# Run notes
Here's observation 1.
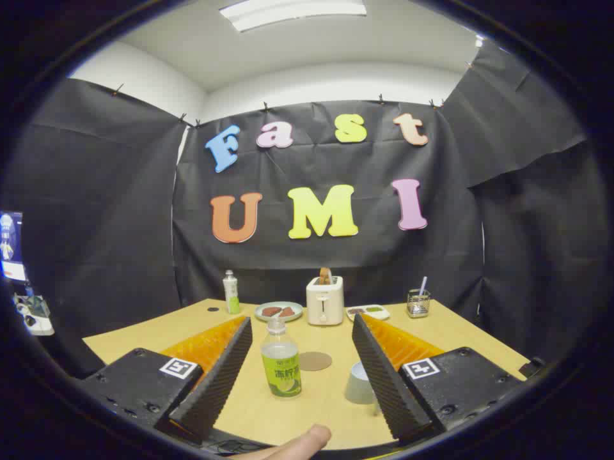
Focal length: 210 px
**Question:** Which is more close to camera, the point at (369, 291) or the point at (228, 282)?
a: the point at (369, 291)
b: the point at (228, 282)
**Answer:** b

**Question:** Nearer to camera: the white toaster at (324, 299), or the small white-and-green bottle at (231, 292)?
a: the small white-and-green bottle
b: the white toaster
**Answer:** b

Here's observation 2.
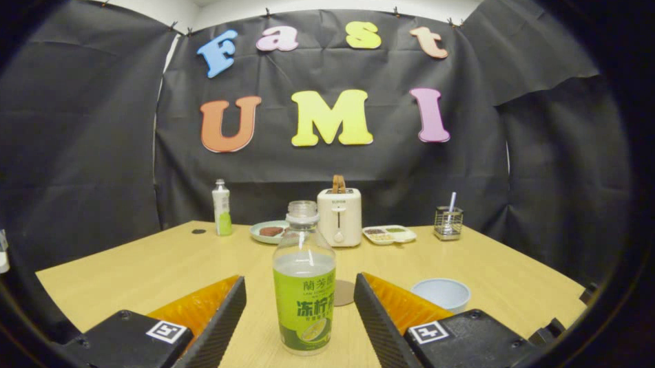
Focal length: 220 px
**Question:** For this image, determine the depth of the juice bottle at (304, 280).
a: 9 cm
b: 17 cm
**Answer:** b

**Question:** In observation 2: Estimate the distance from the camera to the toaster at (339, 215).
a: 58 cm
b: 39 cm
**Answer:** a

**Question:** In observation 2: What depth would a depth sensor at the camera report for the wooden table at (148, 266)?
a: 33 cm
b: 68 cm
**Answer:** a

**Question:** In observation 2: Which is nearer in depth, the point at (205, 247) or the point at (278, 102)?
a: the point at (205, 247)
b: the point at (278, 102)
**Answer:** a

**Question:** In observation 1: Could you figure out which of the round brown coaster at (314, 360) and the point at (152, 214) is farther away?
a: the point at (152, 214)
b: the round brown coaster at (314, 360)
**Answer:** a

